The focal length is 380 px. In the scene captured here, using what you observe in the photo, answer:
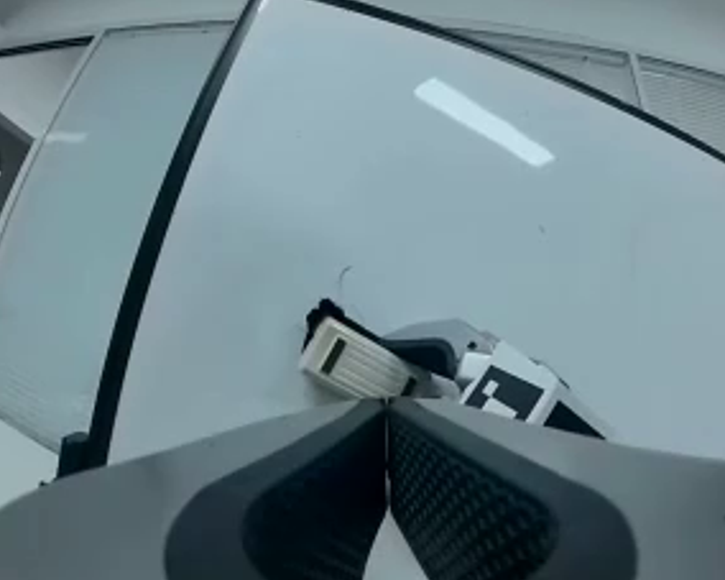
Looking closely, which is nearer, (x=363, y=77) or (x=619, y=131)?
(x=363, y=77)

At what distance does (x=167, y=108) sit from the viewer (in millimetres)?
1205

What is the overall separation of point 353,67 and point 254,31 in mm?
130

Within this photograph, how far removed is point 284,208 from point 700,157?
731 millimetres

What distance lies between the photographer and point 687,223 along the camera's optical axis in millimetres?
491

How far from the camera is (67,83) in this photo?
1270 mm

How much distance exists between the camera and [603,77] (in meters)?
1.032

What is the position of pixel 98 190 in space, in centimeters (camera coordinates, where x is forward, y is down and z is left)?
(117.9, -31.6, 92.8)

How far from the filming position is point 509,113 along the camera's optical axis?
1.465 feet

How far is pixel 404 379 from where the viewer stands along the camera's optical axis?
1.117ft

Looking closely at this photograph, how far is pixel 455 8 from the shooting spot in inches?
44.40

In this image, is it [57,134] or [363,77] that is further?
[57,134]

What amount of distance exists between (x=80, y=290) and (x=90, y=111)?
0.709 m

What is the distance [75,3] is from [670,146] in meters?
2.464

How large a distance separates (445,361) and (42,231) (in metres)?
1.518

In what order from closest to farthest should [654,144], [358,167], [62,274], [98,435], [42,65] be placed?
1. [98,435]
2. [358,167]
3. [654,144]
4. [62,274]
5. [42,65]

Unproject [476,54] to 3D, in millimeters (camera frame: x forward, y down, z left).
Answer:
(452, -320, -156)

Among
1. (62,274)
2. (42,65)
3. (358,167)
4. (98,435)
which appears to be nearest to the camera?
(98,435)

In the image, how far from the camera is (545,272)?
0.419 m

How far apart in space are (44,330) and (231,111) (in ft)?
4.092

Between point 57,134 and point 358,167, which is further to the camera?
point 57,134

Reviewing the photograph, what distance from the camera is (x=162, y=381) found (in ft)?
1.065

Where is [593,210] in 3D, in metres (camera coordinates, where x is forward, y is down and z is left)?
(0.450, -0.096, -0.304)
